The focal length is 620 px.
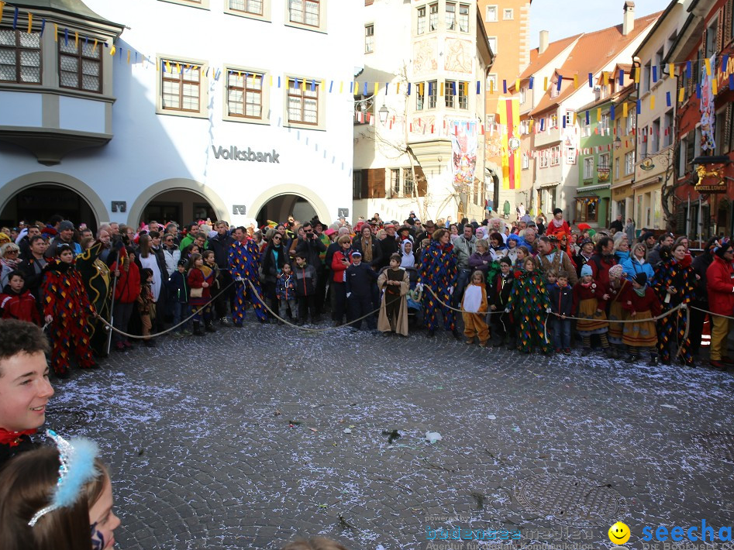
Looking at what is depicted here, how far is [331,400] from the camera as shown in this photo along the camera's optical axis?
7.46 m

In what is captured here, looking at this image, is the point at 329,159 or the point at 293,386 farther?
the point at 329,159

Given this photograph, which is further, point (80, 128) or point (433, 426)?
point (80, 128)

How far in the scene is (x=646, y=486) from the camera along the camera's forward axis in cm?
510

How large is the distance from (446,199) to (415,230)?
14863 mm

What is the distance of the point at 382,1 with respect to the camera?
33.0 metres

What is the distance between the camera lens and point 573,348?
34.6 ft

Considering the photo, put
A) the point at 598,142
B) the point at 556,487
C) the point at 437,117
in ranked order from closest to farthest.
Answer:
1. the point at 556,487
2. the point at 437,117
3. the point at 598,142

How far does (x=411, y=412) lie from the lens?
275 inches

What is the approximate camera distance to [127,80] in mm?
19736

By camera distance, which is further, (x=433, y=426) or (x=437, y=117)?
(x=437, y=117)

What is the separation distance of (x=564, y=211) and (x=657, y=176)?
65.8 ft

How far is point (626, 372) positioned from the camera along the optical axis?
8.97m

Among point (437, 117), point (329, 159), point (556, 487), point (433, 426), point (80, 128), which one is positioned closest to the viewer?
point (556, 487)

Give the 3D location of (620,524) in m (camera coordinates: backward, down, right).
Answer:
(-4.45, 1.79, 1.82)

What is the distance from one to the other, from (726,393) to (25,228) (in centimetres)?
1363

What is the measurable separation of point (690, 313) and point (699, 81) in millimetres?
17018

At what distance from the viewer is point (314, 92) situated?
76.3 ft

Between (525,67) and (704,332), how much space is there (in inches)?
2179

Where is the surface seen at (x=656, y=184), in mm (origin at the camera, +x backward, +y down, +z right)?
(-32497, -4746, 15233)

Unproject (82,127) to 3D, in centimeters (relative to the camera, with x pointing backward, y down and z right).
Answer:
(-1854, -441, -849)

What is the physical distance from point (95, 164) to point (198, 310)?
33.9 ft

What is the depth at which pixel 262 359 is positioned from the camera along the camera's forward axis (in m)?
9.68
